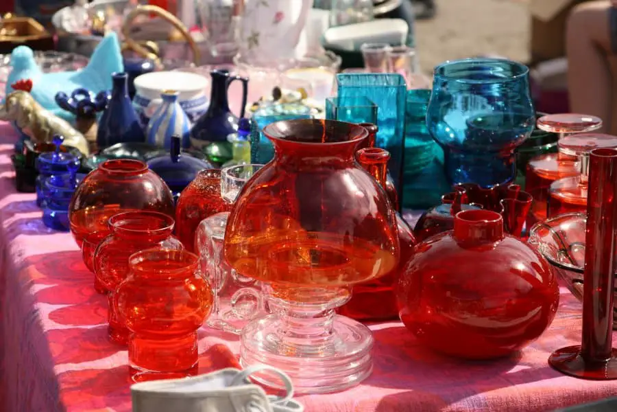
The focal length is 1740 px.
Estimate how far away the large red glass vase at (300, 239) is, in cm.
152.0
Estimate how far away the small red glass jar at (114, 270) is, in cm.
163.0
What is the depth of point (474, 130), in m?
1.868
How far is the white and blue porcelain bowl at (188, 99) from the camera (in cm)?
224.1
